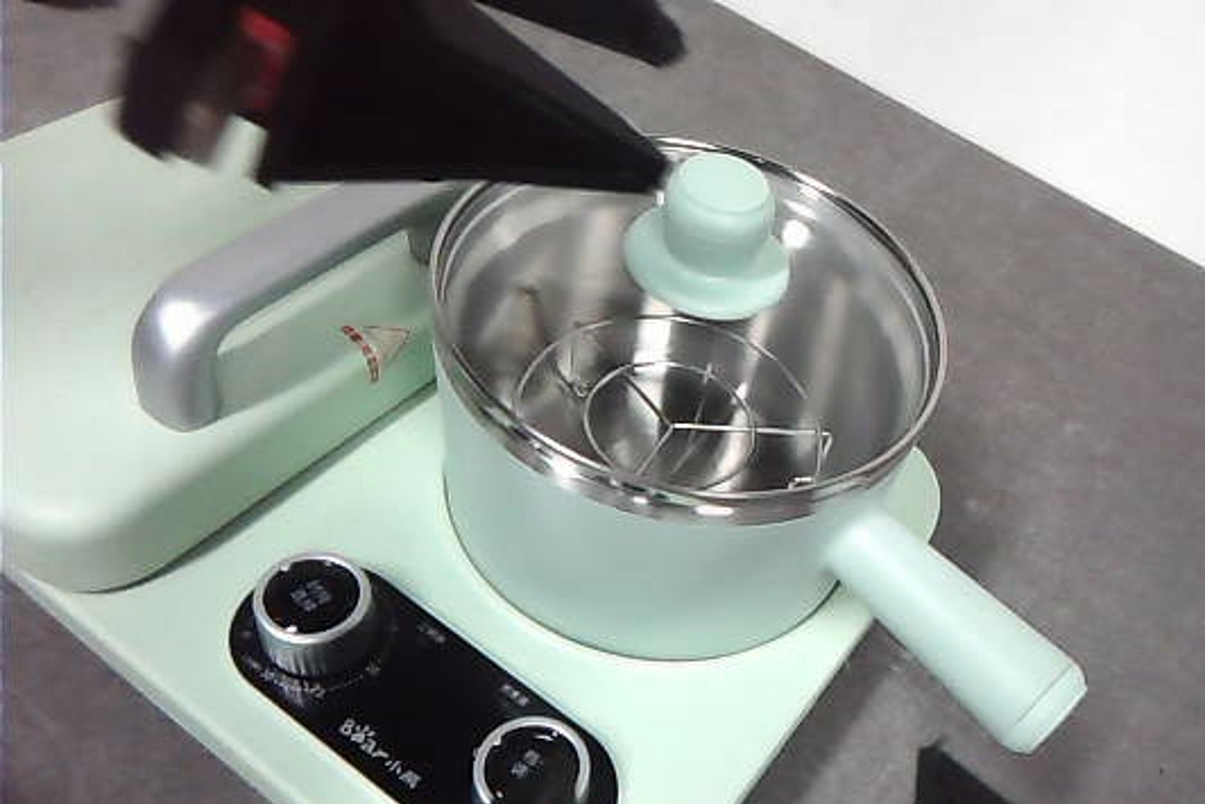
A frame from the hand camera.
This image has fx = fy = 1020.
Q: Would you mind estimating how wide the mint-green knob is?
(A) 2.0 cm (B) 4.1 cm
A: (B) 4.1 cm
